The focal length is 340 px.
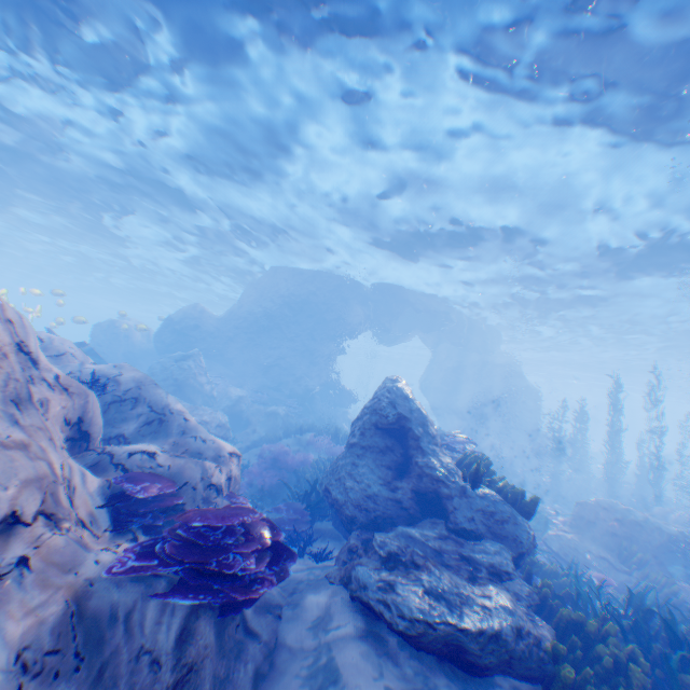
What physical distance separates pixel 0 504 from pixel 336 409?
77.8 feet

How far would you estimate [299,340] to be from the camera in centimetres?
2541

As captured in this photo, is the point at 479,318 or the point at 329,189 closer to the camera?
the point at 329,189

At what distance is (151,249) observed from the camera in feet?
91.0

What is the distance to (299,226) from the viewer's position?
19219mm

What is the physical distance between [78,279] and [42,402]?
170 ft

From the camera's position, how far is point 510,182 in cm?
1271

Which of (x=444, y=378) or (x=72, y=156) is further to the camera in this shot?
(x=444, y=378)

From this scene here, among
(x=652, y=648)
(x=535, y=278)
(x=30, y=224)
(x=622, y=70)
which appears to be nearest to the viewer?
(x=652, y=648)

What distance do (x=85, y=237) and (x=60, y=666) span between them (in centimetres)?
3301

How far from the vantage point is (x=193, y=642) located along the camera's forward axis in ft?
11.6

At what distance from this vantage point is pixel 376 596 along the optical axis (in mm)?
4602

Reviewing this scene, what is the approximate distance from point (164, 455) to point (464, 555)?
218 inches

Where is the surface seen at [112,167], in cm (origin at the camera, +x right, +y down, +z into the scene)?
(-1123, -857, 1667)

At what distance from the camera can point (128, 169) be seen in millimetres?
16594

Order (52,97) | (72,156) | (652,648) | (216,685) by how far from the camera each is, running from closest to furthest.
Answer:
(216,685), (652,648), (52,97), (72,156)

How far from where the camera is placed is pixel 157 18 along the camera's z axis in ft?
29.8

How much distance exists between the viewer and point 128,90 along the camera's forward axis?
11.7 metres

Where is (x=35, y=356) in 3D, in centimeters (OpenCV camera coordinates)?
(-499, 18, 555)

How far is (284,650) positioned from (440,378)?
28865mm

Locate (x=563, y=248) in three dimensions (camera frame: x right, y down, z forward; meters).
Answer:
(10.41, -4.60, 16.45)

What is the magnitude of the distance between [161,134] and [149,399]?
1135cm

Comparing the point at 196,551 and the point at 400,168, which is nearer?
the point at 196,551
